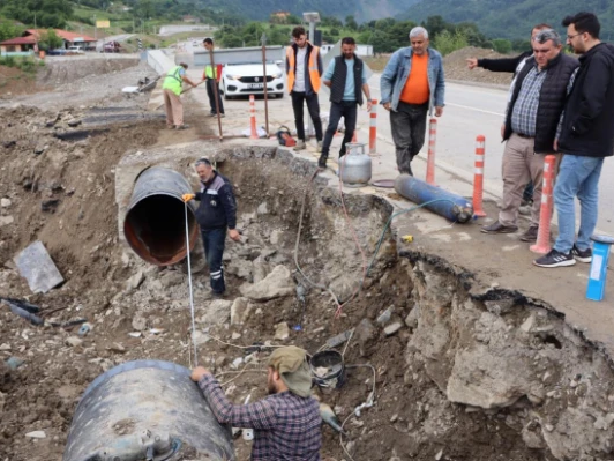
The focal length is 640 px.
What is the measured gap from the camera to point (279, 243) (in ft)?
29.7

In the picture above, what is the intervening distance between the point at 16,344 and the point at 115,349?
1307mm

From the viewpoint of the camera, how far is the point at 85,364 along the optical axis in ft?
24.0

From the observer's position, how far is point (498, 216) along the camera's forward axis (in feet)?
22.9

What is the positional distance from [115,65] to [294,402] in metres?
44.8

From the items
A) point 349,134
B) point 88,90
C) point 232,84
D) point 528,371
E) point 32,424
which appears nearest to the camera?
point 528,371

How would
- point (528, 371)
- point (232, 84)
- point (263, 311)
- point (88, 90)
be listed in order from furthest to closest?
point (88, 90) → point (232, 84) → point (263, 311) → point (528, 371)

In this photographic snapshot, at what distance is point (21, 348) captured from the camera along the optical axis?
25.5 ft

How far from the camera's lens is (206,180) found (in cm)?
750

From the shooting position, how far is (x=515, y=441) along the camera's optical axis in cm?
474

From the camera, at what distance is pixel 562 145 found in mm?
5239

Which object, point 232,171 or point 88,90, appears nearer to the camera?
point 232,171

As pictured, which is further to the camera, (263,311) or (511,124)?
(263,311)

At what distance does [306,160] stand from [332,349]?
3.67 meters

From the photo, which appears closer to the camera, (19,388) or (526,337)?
(526,337)

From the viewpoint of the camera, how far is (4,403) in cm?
637

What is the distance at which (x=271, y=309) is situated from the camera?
7.79 meters

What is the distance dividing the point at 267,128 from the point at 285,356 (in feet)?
27.6

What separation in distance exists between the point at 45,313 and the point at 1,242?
9.13 ft

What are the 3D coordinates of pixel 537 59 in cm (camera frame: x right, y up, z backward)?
(203, 151, -571)

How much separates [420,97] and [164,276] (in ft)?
13.7

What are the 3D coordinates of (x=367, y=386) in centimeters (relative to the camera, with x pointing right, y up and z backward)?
(59, -151, -620)

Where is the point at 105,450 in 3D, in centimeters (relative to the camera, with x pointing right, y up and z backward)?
(-111, -121, -348)
